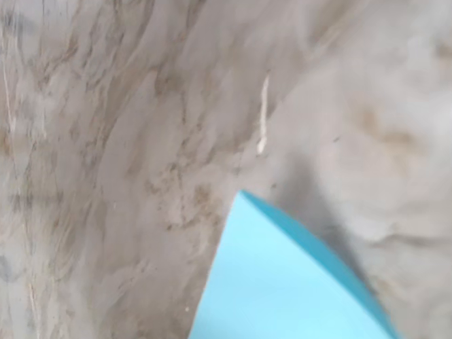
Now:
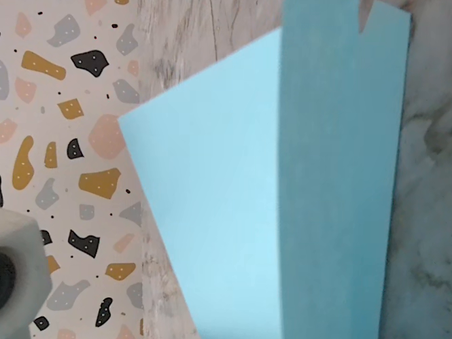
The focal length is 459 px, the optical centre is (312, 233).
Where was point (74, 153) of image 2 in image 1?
out of view
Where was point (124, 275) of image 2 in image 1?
out of view
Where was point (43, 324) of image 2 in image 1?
out of view
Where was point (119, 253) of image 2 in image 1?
out of view
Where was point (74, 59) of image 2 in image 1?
out of view
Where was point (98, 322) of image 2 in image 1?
out of view
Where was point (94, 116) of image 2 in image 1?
out of view
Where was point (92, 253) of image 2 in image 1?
out of view
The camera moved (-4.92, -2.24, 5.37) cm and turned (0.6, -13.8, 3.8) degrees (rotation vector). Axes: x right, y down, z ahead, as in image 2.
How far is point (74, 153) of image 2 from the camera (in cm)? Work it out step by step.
Match in image 1: out of view, so can't triangulate
Estimated depth ≈ 62.4 cm
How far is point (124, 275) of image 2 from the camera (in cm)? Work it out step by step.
Match in image 1: out of view, so can't triangulate
Estimated depth ≈ 67.8 cm
